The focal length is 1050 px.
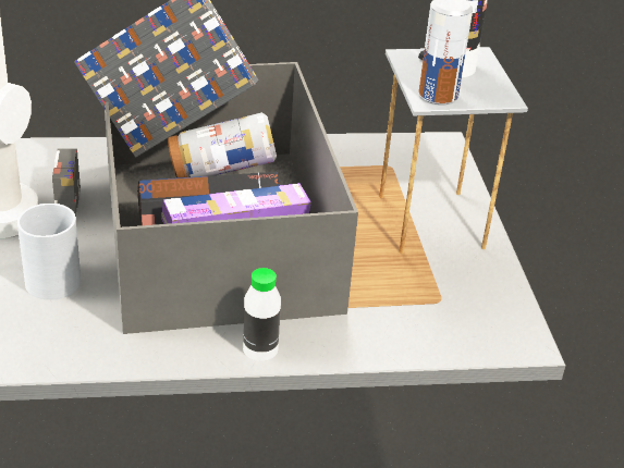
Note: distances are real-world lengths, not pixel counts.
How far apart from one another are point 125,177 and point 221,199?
0.849 feet

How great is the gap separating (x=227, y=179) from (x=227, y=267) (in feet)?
0.65

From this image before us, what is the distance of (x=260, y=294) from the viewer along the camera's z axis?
1.28 meters

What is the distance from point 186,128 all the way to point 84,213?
0.713ft

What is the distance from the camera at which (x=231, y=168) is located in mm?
1488

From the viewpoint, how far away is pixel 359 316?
4.636 feet

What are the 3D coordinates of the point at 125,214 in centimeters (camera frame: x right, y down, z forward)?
(-27.9, -2.8, 155.7)

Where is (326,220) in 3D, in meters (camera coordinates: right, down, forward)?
(0.018, -0.017, 1.309)

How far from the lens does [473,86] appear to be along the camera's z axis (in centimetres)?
142.6

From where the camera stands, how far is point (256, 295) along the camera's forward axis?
127.8 centimetres

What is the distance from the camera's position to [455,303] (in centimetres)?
144.7

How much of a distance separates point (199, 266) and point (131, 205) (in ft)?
1.01

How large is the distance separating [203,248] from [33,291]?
0.873 feet

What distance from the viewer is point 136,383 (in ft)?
4.25

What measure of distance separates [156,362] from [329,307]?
243 mm

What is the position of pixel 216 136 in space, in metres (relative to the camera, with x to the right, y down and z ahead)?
(-0.135, -0.138, 1.471)

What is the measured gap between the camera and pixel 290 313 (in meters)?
1.39

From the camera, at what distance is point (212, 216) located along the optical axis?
1415 millimetres
